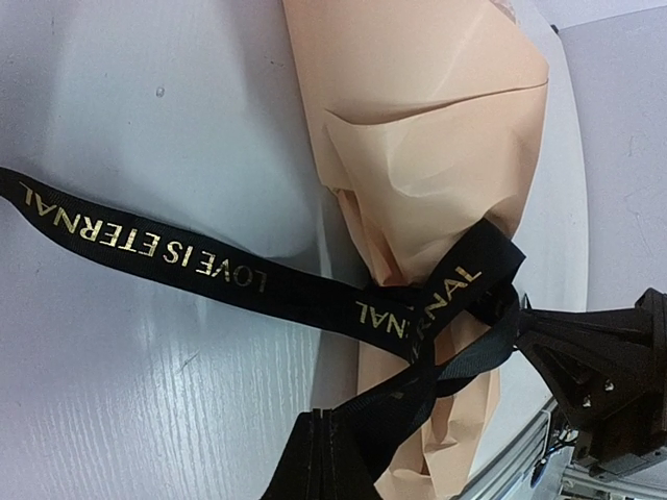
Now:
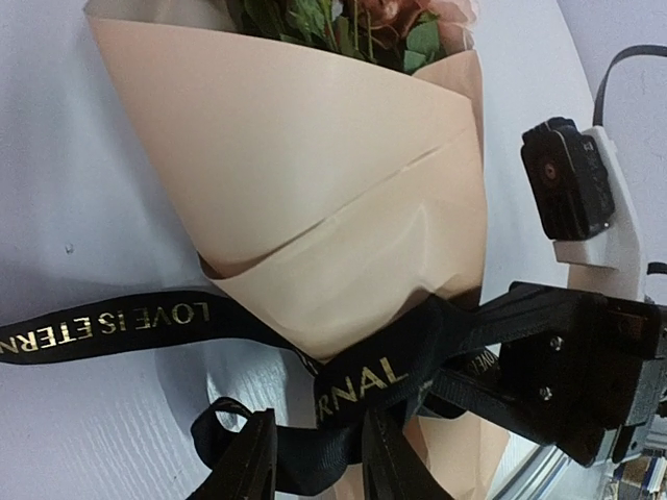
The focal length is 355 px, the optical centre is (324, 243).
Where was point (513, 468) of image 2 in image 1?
[479, 465]
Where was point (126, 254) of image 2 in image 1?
[217, 115]
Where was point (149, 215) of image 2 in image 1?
[246, 92]
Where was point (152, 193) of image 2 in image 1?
[252, 76]
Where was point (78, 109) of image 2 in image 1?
out of view
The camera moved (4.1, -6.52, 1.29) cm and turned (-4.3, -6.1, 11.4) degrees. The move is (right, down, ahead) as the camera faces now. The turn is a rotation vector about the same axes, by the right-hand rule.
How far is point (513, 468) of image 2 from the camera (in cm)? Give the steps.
Match in image 1: (479, 465)
Lens distortion: too large to triangulate
Depth by eye ≈ 29.6 cm
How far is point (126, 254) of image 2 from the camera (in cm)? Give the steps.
Match in image 1: (217, 115)
Lens distortion: too large to triangulate
Depth by eye ≈ 13.8 cm
